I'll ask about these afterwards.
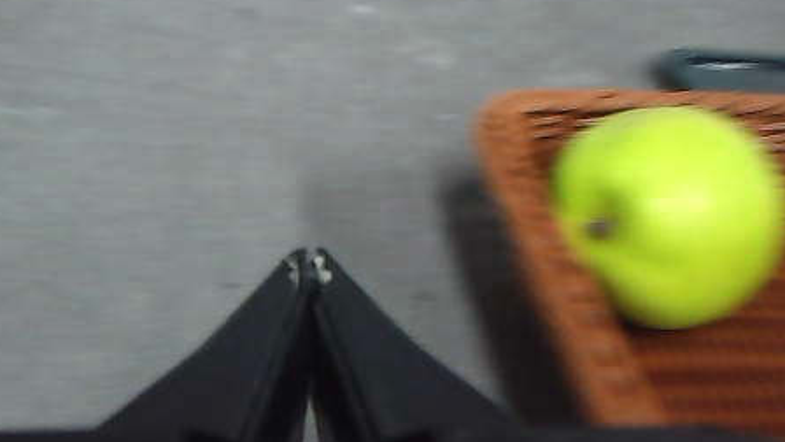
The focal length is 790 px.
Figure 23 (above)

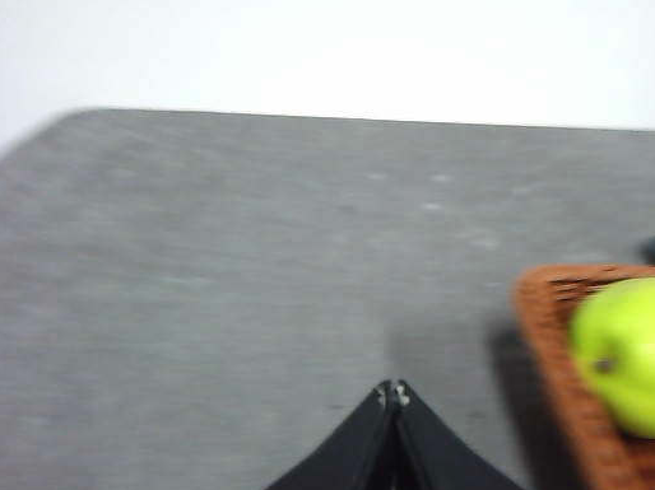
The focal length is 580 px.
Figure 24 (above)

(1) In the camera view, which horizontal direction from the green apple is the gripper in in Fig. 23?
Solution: left
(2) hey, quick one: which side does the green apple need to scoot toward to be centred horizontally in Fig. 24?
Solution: left
